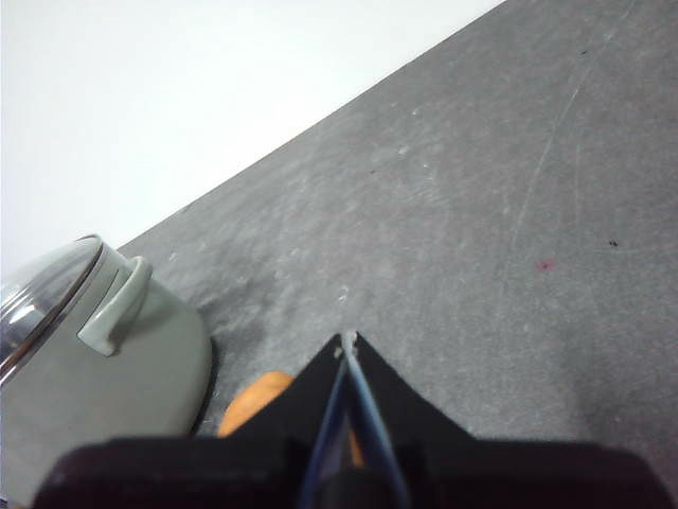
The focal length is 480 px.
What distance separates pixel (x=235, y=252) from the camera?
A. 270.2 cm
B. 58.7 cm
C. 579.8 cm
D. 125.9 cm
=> B. 58.7 cm
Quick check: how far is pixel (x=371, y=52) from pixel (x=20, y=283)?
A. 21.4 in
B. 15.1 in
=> A. 21.4 in
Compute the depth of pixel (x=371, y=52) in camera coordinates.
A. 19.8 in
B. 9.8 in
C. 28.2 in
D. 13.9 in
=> C. 28.2 in
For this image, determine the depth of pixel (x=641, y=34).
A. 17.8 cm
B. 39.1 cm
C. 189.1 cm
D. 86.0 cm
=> B. 39.1 cm
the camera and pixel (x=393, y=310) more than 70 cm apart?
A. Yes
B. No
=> B. No
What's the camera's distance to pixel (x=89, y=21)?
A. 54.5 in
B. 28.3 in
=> B. 28.3 in
